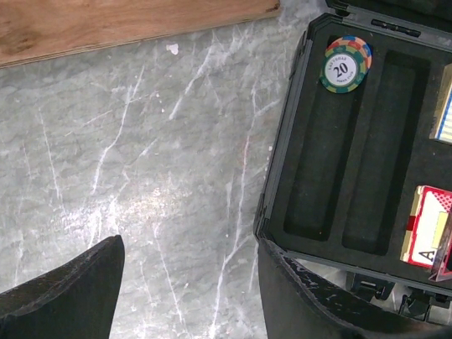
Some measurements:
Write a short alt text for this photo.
An open case holding a few game items sits on a marbled surface, seen from above between two dark gripper fingers.

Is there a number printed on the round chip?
Yes, the number 20 is printed on it.

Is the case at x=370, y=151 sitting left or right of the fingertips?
right

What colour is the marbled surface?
It is grey with white veins.

